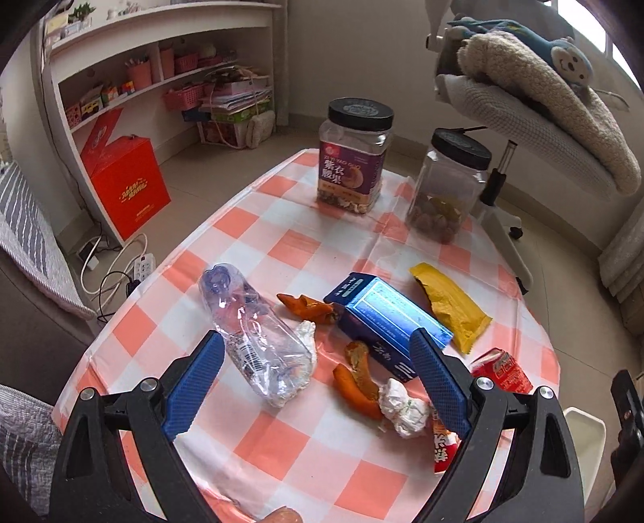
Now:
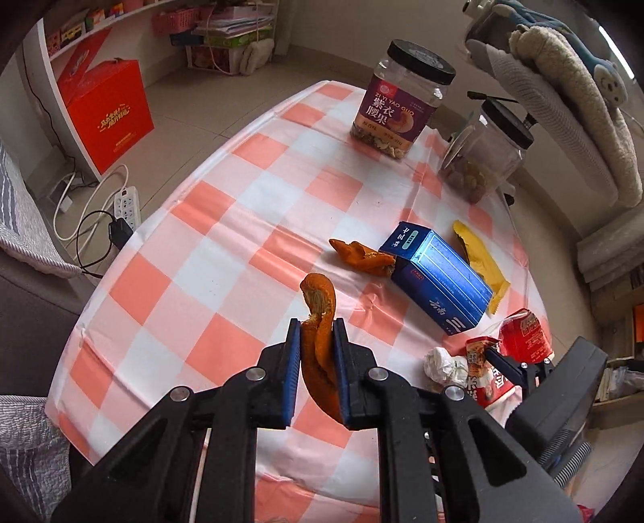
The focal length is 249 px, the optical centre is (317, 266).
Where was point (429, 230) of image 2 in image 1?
[374, 277]
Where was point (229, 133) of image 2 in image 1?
hidden
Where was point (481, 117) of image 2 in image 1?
[431, 152]
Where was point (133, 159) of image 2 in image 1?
[151, 229]
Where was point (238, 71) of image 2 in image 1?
[245, 145]
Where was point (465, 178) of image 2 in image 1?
[433, 218]
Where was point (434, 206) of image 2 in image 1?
[396, 252]
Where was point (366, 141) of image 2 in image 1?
[331, 202]
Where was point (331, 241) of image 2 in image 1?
[278, 296]
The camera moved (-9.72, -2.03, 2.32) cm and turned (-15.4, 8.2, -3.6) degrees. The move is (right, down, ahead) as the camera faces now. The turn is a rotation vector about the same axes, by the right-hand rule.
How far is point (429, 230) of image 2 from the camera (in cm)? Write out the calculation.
Same point in image 1: (374, 277)
Lens distortion: too large to triangulate
Estimated depth ≈ 25.0 cm
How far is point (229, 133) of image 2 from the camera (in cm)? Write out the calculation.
Same point in image 1: hidden, so can't triangulate
Estimated depth ≈ 66.1 cm
